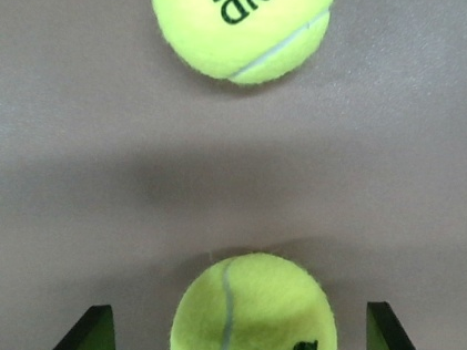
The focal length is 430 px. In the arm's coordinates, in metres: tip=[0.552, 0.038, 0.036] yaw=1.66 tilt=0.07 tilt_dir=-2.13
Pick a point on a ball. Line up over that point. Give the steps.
Ball: at (253, 337)
Going straight down, the gripper lands at: (240, 311)
Error right in the image ~ 0.007 m
Error up in the image ~ -0.001 m
Image right, in the arm's axes = (cos(yaw), sin(yaw)) = (cos(1.66), sin(1.66)) = (-0.089, 0.996)
Image up, in the arm's axes = (-sin(yaw), cos(yaw)) = (-0.996, -0.089)
Move = error right * image right + error up * image up = 0.007 * (-0.089, 0.996) + (-0.001) * (-0.996, -0.089) = (0.000, 0.007) m
Target = tip + move = (0.552, 0.038) + (0.000, 0.007) = (0.552, 0.045) m
Distance to move = sqrt(0.000**2 + 0.007**2) = 0.007 m
Lined up before the move (within 0.02 m)? 0.007 < 0.02, so yes
